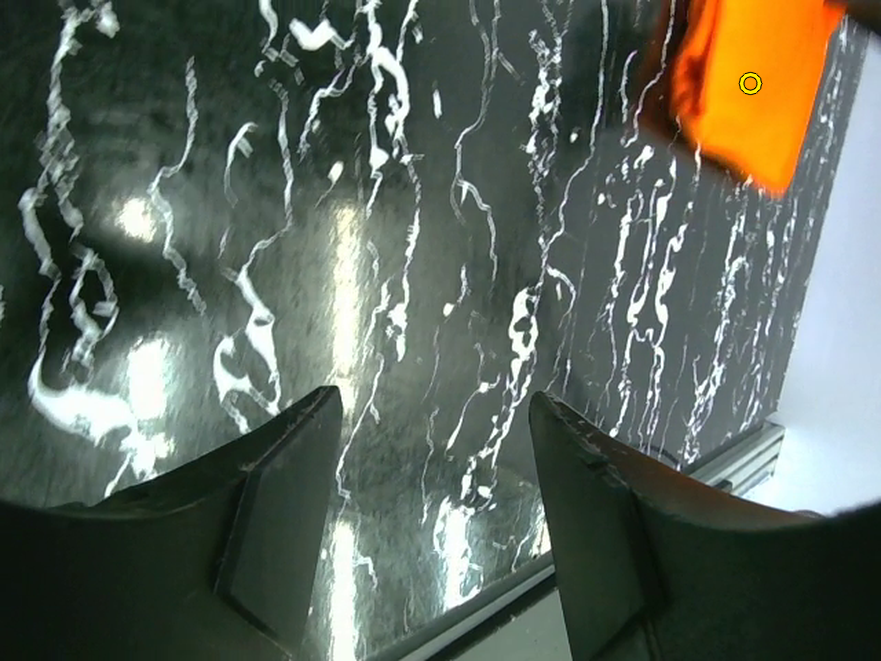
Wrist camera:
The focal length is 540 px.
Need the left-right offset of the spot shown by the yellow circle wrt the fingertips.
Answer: Right 8.9 inches.
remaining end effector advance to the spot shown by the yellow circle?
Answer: 12.3 inches.
